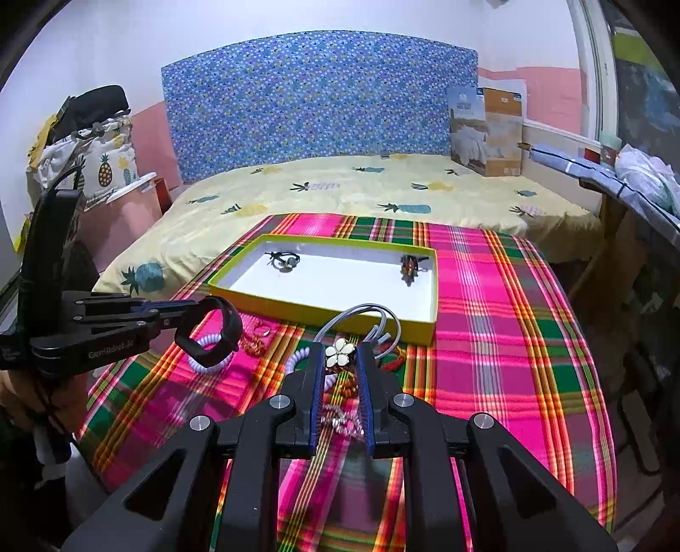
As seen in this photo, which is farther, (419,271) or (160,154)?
(160,154)

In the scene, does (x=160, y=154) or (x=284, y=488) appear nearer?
(x=284, y=488)

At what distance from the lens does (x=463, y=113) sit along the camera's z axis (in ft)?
3.79

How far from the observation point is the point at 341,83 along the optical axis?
1.16 m

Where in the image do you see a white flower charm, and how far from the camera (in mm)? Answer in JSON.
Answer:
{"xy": [340, 353], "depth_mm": 124}

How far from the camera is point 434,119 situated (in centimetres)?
133.2

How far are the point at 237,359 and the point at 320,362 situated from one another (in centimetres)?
19.0

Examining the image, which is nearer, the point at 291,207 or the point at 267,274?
the point at 267,274

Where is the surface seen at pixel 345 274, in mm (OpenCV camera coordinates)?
(10, -14, 368)

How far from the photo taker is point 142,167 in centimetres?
113.9

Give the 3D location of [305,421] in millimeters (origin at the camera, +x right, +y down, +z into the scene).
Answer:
(-10, 40, 69)

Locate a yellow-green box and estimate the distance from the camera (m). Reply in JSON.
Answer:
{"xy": [323, 310], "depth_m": 0.266}

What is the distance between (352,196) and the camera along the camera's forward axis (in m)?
0.88

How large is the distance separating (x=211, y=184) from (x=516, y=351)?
1.44 metres

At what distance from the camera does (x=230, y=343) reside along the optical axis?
0.17 m

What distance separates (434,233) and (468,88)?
123.7 centimetres

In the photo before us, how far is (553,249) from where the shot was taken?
0.70 meters

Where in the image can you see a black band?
(221, 336)

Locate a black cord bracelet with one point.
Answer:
(284, 259)

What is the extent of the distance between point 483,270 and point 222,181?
4.264 ft

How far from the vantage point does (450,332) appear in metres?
0.27
